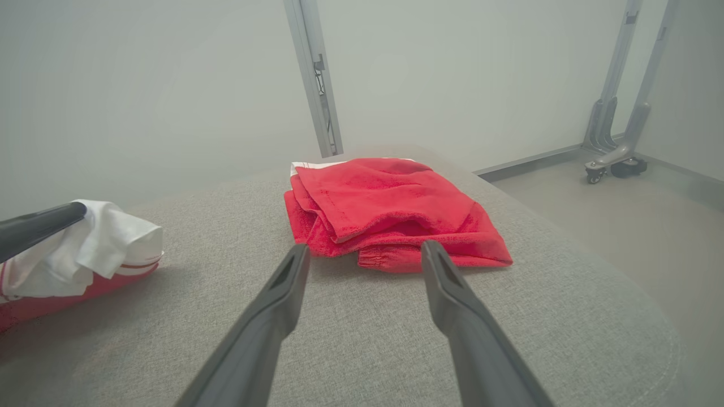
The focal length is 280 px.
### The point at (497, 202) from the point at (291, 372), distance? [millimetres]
287 millimetres

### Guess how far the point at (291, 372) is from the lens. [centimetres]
It's roughly 18.3 centimetres from the lens.

